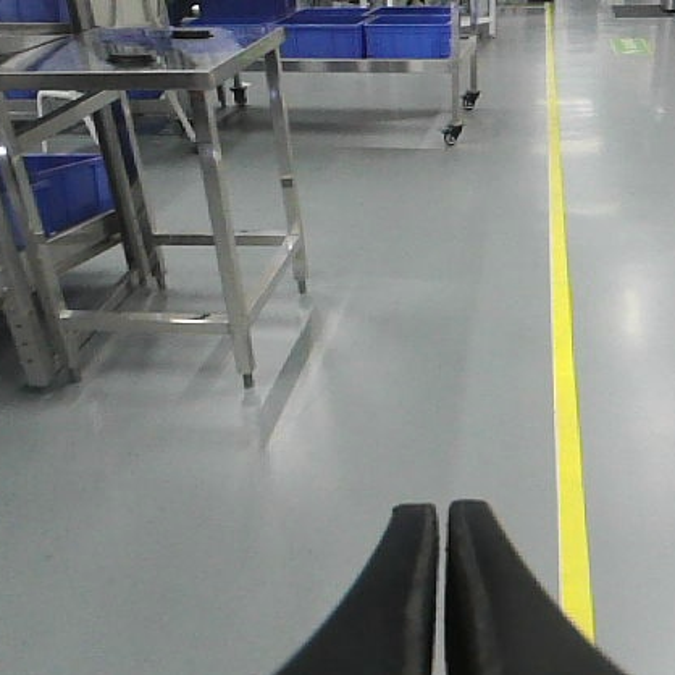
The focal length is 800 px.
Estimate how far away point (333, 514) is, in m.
1.607
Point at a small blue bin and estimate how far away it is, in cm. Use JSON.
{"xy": [396, 36], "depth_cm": 385.1}
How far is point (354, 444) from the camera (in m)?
1.810
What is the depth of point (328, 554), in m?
1.509
